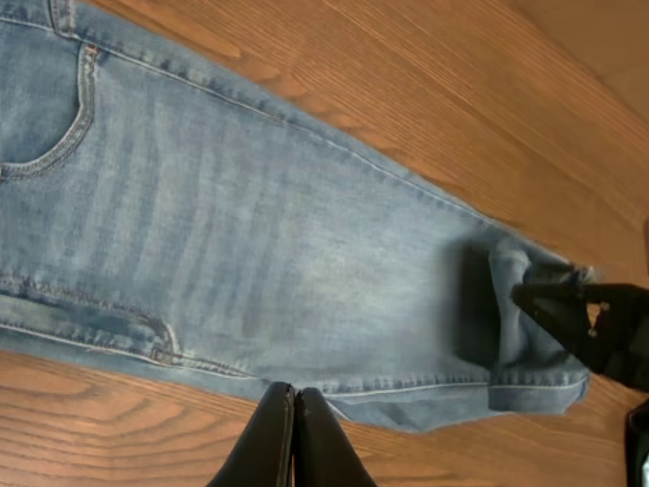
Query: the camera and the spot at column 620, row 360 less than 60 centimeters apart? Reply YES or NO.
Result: YES
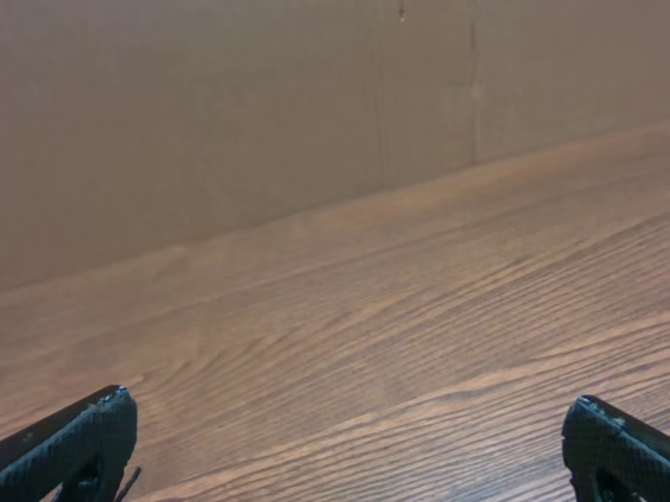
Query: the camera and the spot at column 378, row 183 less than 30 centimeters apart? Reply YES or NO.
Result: NO
